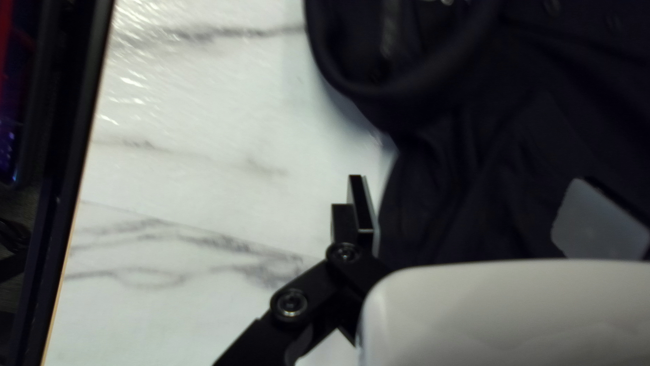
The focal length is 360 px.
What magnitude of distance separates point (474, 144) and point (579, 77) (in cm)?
9.2

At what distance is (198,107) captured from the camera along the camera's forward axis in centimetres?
22.8

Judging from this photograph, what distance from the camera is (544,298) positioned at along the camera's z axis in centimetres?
7.1

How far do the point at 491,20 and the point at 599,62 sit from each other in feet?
0.35

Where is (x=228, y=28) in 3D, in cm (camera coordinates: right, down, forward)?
(-5.3, -9.7, 22.0)

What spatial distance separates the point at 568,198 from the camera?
0.14 m

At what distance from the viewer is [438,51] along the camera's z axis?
0.20 metres

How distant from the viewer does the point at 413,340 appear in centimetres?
6.6

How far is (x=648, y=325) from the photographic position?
6.6 cm

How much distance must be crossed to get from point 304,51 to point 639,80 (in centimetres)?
24.7

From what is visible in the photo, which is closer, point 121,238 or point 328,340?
point 121,238

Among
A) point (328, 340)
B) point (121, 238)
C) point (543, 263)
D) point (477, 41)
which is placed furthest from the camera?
point (328, 340)

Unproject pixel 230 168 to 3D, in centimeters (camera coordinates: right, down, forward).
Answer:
(-5.6, -1.1, 24.0)

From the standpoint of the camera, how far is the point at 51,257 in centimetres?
24.1

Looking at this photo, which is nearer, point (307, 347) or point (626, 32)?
point (307, 347)

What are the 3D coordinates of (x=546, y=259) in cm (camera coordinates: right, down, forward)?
(17.7, 5.6, 27.1)

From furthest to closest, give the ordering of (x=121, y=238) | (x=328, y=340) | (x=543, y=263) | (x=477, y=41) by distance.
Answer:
(x=328, y=340) > (x=121, y=238) > (x=477, y=41) > (x=543, y=263)

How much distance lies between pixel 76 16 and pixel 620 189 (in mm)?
391

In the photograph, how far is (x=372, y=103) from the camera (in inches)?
7.90

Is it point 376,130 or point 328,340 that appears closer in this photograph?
point 376,130

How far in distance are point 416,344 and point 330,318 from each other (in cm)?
3.9

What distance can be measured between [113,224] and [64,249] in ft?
0.13

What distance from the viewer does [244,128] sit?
9.25 inches
